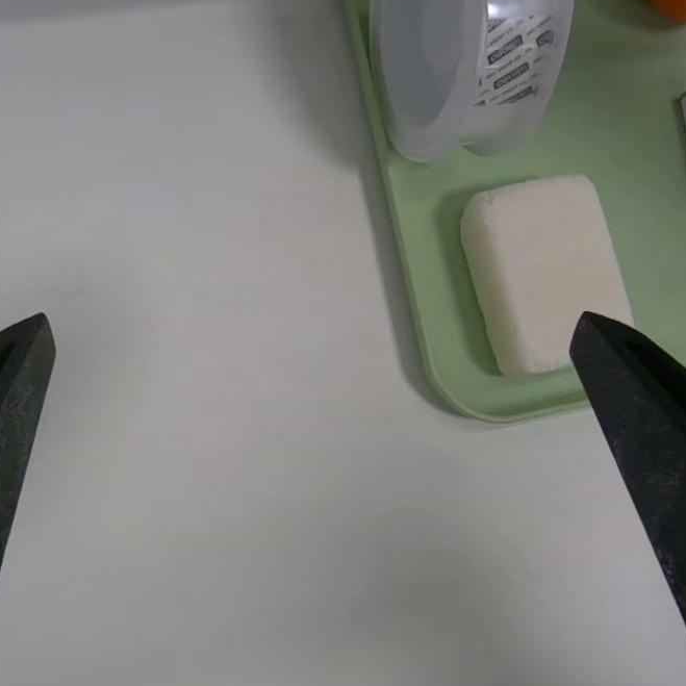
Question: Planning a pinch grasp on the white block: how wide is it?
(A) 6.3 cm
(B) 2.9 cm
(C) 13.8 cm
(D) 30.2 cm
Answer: (A)

